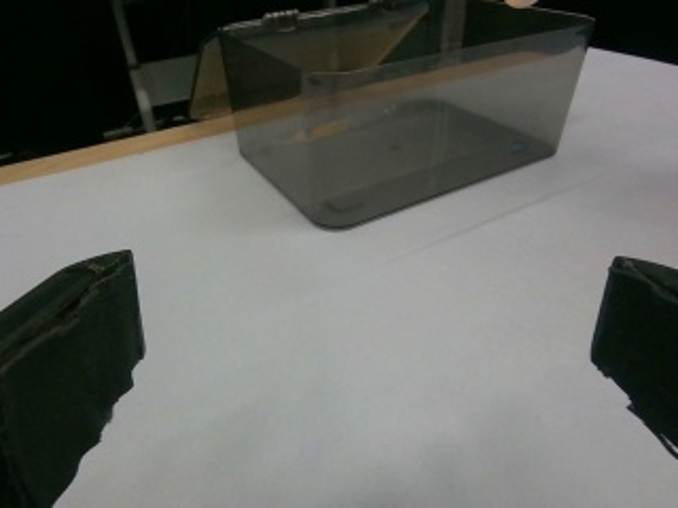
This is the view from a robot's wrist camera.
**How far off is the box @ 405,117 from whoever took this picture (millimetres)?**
About 273 millimetres

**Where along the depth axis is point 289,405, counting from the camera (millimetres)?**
About 193 millimetres

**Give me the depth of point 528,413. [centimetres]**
About 18.8 centimetres

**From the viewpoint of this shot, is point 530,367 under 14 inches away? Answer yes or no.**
Yes

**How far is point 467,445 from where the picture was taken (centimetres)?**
About 17.8 centimetres

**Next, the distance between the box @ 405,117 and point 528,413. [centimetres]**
About 17.3 centimetres

